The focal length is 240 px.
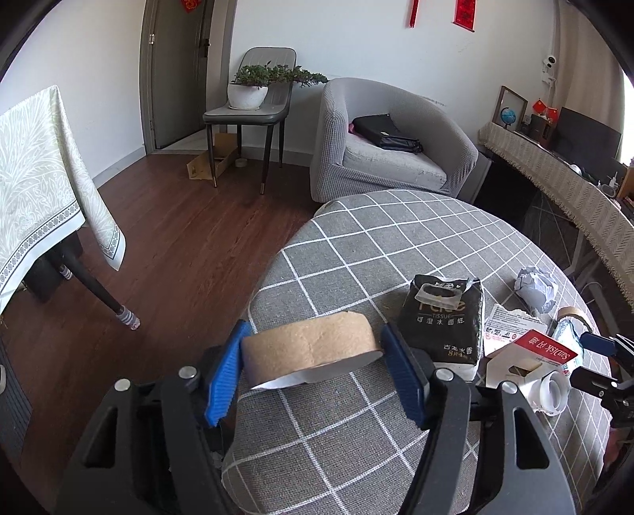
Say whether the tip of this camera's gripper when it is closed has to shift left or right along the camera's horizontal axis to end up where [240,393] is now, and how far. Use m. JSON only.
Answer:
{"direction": "left", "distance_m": 0.039}

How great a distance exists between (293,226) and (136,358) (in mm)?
836

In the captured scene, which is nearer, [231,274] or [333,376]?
[333,376]

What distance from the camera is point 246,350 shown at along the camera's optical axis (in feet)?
0.331

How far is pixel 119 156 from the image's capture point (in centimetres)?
136.9

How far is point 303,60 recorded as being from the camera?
3.604 ft

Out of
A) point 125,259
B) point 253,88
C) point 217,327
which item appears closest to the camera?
point 217,327

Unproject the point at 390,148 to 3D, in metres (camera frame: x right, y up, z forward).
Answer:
(0.354, 0.534, 1.016)

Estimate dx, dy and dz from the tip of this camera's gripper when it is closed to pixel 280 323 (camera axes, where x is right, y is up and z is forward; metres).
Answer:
(-0.021, -0.002, 0.015)

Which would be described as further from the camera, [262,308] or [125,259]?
[125,259]

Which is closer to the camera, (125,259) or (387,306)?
(387,306)

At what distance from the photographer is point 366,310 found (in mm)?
162

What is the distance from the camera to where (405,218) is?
0.252 m

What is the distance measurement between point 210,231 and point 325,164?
1.857ft

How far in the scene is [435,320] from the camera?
0.131 metres

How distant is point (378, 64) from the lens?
1.057 meters

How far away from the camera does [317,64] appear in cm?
111.2

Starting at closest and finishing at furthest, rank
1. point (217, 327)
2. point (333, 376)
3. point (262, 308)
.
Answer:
1. point (333, 376)
2. point (262, 308)
3. point (217, 327)

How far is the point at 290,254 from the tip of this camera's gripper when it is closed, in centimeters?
7.3

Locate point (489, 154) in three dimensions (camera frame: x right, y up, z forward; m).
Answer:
(1.114, 0.693, 1.149)

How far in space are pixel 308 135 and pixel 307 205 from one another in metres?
0.580

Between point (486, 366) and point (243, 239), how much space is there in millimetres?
963

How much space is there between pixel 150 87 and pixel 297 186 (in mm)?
1678

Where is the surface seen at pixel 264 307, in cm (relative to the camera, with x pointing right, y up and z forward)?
(-3.2, -2.9, 15.2)

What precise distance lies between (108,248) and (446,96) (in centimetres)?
177.5

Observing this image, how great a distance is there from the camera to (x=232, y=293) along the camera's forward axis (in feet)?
2.574

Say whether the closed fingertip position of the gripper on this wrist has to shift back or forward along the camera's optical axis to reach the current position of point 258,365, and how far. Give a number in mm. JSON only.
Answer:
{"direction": "back", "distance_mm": 36}
